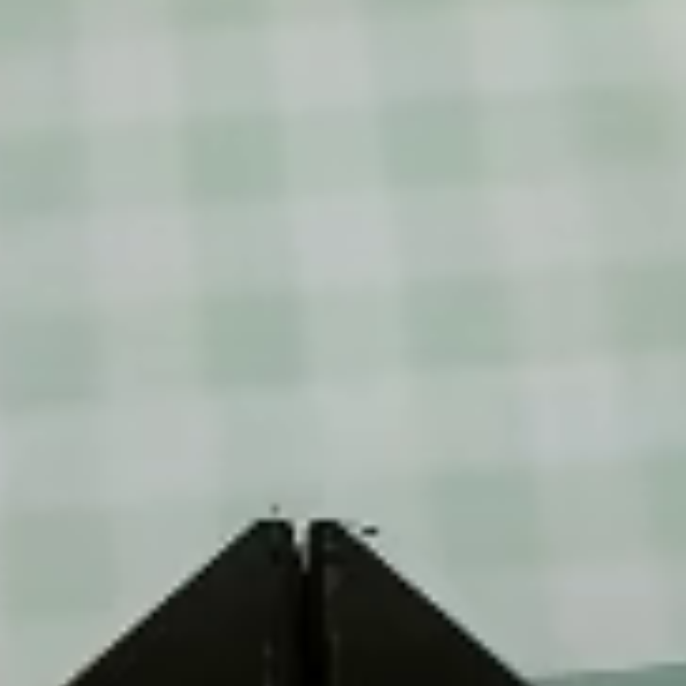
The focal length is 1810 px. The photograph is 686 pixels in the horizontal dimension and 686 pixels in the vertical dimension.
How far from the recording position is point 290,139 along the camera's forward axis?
28.15 inches

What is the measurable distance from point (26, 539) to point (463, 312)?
18.3 cm

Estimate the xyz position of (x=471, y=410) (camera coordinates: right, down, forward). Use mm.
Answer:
(48, 25, 674)

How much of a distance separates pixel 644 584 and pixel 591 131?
18.3cm

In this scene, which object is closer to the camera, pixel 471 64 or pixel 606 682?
pixel 606 682

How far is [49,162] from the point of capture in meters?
0.709

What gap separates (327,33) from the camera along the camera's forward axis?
0.734 meters

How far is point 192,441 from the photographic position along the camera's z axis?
2.188 feet

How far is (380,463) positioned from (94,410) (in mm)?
108

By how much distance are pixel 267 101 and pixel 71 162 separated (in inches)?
3.20

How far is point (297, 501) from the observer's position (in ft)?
2.162

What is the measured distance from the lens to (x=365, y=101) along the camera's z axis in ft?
2.370

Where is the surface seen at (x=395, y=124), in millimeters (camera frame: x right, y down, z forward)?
(21, -87, 719)

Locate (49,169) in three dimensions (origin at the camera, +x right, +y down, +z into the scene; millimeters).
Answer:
(-115, -68, 708)

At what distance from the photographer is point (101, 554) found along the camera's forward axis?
2.132 feet

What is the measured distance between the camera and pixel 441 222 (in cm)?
70.3

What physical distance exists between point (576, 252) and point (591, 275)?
1.1 centimetres

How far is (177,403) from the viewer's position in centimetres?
67.2

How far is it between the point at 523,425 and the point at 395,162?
0.119 m
